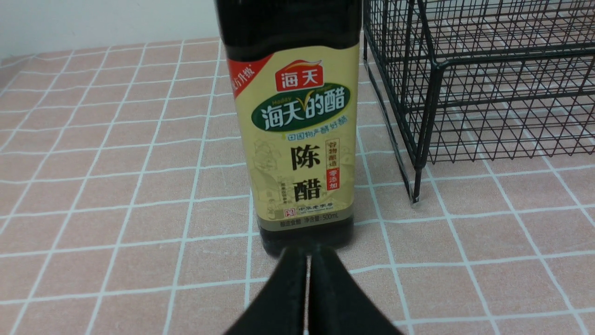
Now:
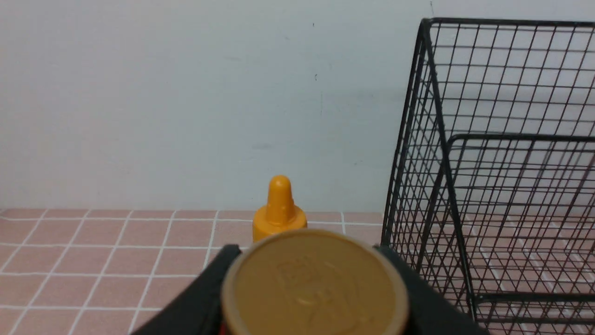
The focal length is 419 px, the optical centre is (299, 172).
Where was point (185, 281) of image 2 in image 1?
[196, 101]
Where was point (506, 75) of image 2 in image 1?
out of view
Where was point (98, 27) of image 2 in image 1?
out of view
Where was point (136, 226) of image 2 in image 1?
[146, 72]
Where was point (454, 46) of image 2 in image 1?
out of view
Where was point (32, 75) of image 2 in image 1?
out of view
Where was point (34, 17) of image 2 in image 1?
out of view
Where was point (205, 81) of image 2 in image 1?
out of view
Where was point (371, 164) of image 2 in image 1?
out of view
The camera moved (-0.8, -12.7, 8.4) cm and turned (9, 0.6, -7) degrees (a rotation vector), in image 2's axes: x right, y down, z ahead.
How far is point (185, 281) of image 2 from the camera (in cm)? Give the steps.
In image 1: (196, 101)
Lens distortion: small
Without the rotation = (196, 101) rotated by (-9, -0.6, 7) degrees = (198, 155)
Disparity in y = 155 − 281 = -126 px
Pixels from centre = 155 − 172 = -17 px
Depth = (focal length × move down − pixels from centre × move ahead) / disparity = (419 × (-12.7) − (-17) × 8.4) / (-126) = (-5321.3 − (-142.8)) / (-126) = -5178.5 / (-126) = 41.1 cm
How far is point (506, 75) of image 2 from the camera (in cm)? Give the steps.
In image 1: out of view, so can't triangulate
Depth ≈ 41.0 cm
